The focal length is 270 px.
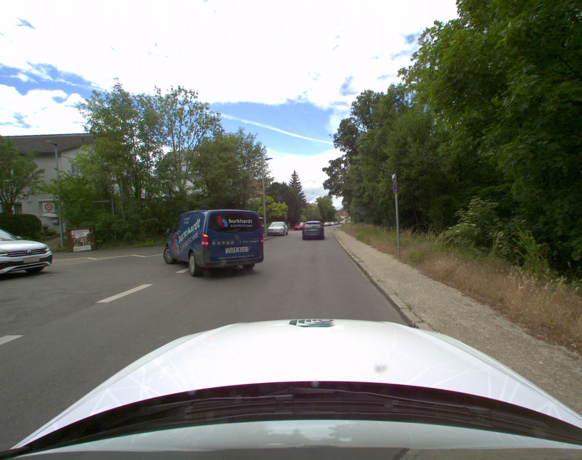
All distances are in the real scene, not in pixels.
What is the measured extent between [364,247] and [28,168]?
2117 cm

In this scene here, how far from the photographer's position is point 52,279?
28.1ft

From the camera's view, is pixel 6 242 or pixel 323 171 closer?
pixel 6 242

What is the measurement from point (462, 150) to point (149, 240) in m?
18.1

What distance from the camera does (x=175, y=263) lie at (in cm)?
1046

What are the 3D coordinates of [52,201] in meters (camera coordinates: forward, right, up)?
(20.39, -16.84, 2.04)

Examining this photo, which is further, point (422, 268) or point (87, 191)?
point (87, 191)

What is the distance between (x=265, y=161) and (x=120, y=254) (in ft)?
48.4

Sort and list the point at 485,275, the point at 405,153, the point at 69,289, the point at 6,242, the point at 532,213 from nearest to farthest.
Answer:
the point at 485,275
the point at 69,289
the point at 6,242
the point at 532,213
the point at 405,153

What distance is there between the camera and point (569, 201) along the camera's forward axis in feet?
23.3

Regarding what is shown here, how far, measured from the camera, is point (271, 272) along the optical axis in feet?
27.1

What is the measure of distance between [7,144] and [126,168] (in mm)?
9942

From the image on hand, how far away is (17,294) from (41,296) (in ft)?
2.76

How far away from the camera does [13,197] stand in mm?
17848

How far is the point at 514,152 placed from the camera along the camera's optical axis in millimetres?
4353

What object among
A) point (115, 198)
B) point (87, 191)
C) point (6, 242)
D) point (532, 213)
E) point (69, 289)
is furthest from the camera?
point (115, 198)

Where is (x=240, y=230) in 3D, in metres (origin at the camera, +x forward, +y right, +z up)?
(7.48, -1.34, -0.02)

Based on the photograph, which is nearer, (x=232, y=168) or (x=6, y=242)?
(x=6, y=242)

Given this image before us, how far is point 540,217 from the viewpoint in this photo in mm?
8898

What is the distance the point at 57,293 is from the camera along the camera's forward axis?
259 inches

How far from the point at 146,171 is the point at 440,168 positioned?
17.5 meters

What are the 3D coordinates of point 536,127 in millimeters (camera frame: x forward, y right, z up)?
(4468, 4361, 1797)

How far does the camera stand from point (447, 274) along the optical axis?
19.9 ft
